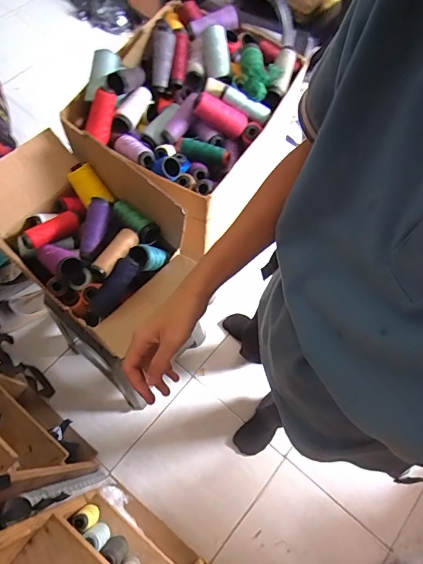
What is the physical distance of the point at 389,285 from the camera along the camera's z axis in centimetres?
29.8

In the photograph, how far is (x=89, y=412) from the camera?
129.7cm

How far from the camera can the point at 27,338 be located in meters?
1.394

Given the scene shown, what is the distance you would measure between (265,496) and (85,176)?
1.088 metres

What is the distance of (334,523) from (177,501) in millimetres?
491

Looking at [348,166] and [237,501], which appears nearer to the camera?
[348,166]

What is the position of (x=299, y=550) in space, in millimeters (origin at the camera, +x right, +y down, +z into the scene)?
(264, 809, 1185)

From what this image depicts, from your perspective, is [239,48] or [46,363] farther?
[46,363]

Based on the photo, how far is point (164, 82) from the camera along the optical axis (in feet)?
2.758

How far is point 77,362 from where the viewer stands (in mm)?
1375

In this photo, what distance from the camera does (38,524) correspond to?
62.1cm

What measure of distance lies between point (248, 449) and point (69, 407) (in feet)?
1.970

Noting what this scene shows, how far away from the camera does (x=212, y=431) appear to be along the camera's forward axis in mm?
1314

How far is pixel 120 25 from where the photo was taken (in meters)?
2.055

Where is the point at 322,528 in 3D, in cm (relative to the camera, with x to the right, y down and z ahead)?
(34.5, 76.5, 121.7)

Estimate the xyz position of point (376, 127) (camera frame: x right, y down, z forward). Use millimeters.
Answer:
(119, -111, 283)

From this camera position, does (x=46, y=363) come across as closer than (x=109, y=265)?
No

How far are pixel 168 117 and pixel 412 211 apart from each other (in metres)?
0.696

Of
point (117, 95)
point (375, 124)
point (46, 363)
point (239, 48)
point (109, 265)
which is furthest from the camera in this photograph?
point (46, 363)

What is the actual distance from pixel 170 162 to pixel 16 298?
96.4 cm

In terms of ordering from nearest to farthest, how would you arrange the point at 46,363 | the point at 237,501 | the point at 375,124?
the point at 375,124 < the point at 237,501 < the point at 46,363

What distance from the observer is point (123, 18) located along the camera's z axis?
2.038m

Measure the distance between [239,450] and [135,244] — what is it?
2.801 feet
